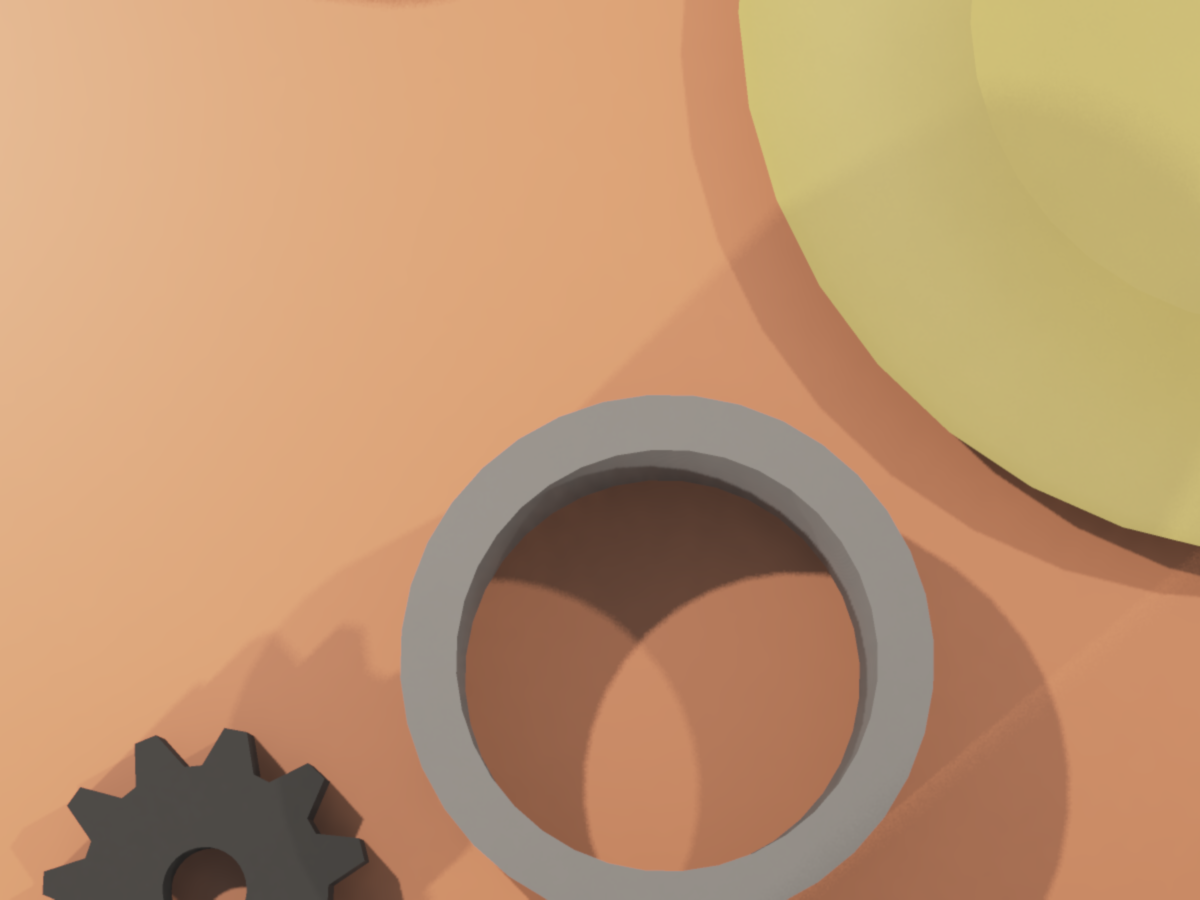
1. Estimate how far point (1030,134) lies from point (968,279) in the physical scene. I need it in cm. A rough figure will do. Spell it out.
Three centimetres
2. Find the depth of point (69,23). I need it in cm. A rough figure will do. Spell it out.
Seventy-five centimetres
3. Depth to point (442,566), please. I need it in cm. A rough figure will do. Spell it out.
Sixty-nine centimetres
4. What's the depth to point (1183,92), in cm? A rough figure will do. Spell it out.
Seventy-four centimetres
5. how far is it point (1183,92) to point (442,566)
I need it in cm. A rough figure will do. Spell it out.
Eighteen centimetres
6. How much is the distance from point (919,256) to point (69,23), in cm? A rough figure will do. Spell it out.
Seventeen centimetres
